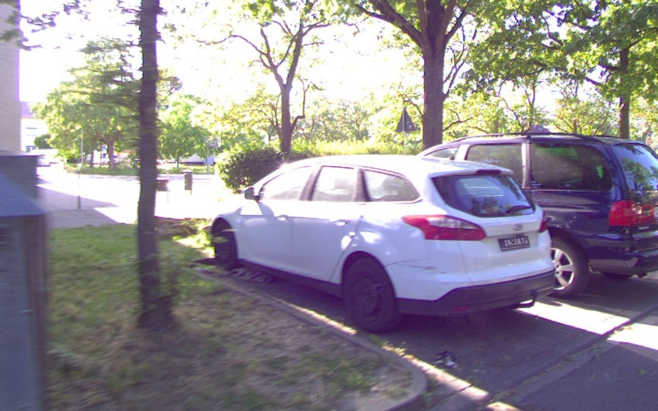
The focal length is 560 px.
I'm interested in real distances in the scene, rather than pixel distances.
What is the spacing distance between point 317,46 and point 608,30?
1187 cm

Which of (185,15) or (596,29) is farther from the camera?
(596,29)

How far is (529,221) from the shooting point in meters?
4.76

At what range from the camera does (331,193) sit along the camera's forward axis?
213 inches

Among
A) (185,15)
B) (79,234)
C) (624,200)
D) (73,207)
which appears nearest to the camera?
(185,15)

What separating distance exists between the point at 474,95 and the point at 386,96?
189 inches

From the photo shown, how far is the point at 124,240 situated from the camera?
8.61 metres

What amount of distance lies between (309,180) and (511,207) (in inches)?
80.9

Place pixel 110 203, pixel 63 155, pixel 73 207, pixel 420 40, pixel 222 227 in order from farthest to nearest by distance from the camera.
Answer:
pixel 63 155, pixel 110 203, pixel 73 207, pixel 420 40, pixel 222 227

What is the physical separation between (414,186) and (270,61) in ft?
52.3

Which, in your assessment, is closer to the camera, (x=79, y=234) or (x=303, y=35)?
(x=79, y=234)

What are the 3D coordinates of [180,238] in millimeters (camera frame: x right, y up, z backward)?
(-2303, -482, -8737)

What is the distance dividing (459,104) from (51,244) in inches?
910

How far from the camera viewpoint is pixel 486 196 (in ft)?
15.0

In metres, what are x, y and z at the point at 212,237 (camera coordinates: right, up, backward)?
(-1.50, -0.39, -7.24)

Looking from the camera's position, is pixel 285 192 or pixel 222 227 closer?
pixel 285 192

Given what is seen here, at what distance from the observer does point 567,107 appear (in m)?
34.2

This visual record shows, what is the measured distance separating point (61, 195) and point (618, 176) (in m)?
18.3

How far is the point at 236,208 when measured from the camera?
22.1ft

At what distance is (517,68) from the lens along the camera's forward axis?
21813 mm

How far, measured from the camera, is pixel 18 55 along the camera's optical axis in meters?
15.4

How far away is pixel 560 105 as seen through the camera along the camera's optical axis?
107 feet

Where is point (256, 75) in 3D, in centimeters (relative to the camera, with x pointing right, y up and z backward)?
(-304, 523, -2301)
